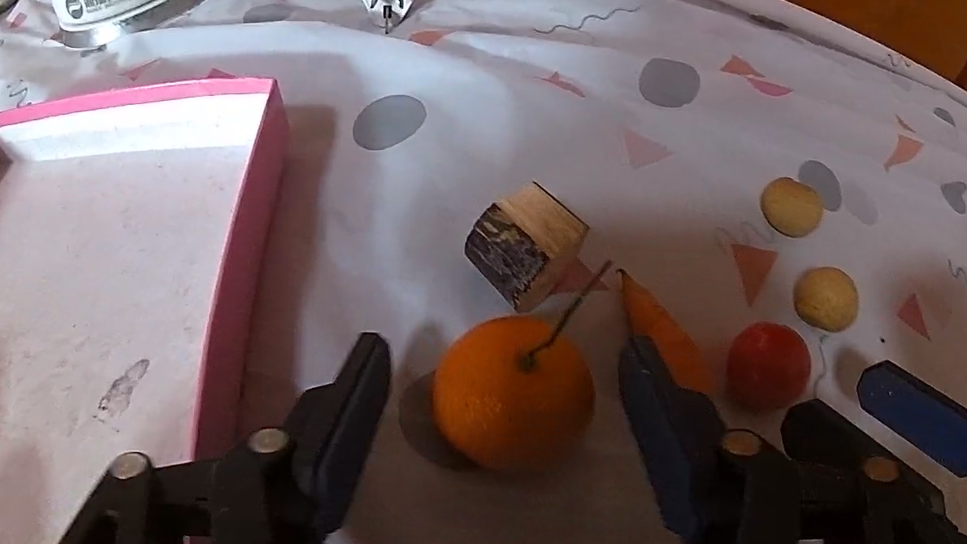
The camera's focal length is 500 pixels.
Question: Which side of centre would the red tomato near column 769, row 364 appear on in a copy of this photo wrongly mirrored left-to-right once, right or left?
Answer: left

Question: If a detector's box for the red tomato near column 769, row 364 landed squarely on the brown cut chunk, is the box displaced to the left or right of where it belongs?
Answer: left

